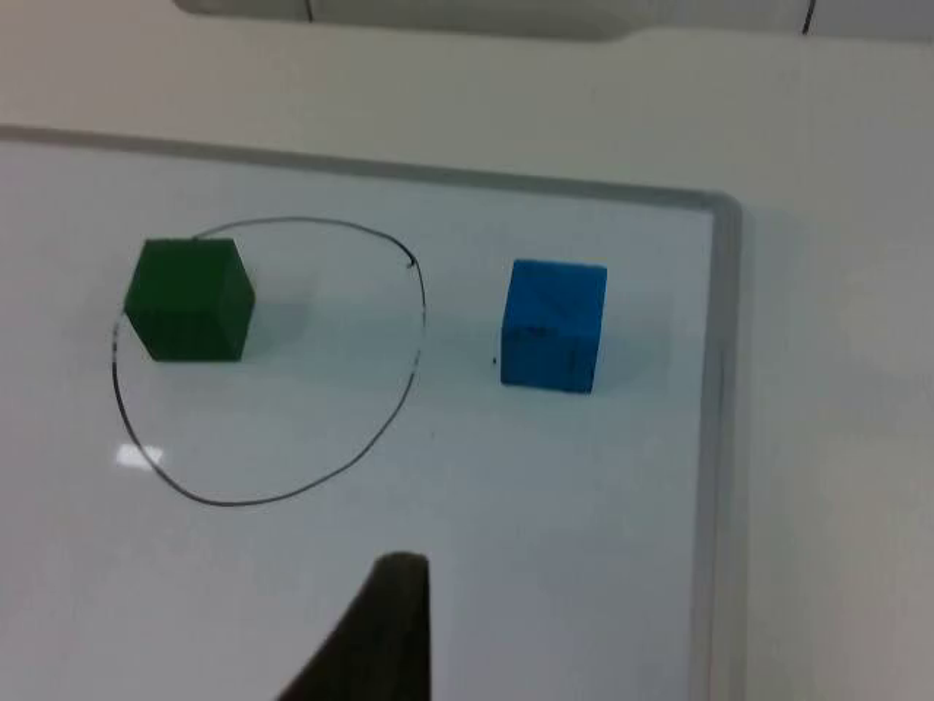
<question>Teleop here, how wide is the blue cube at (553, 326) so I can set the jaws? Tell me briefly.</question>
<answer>Maybe 4.8 cm.</answer>
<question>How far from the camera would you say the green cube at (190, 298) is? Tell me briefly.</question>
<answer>It's roughly 45.5 cm from the lens.</answer>
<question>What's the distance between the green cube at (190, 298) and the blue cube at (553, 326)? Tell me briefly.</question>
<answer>About 18.5 cm.</answer>
